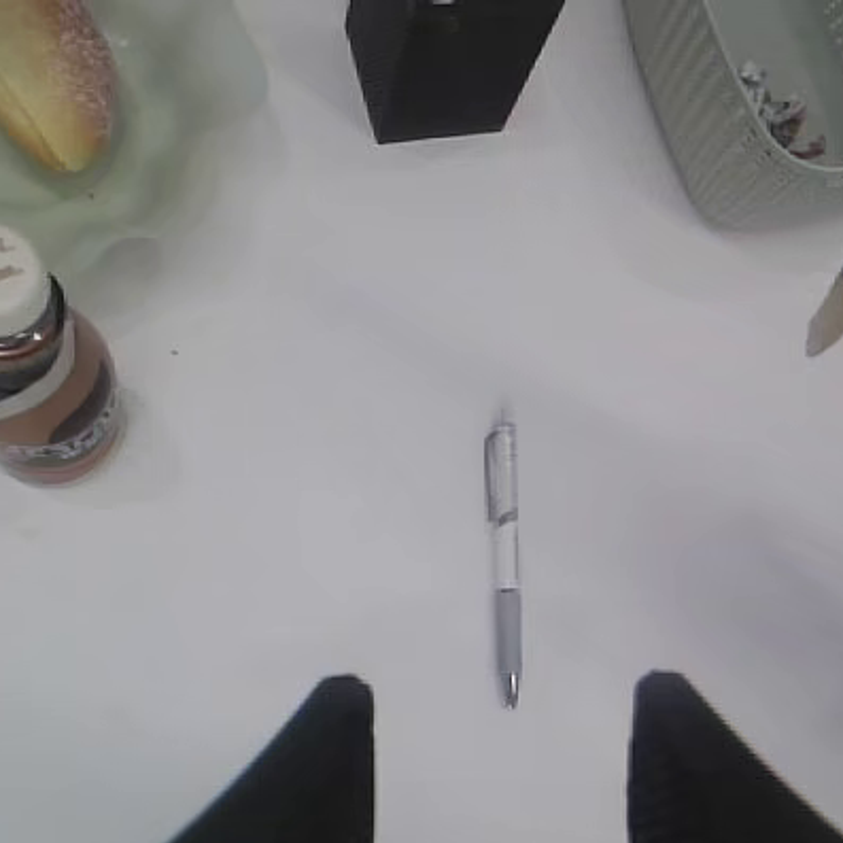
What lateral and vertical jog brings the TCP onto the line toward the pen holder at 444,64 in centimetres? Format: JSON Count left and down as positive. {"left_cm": 2, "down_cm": -8}
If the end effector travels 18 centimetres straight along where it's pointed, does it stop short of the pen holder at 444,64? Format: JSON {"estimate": true}
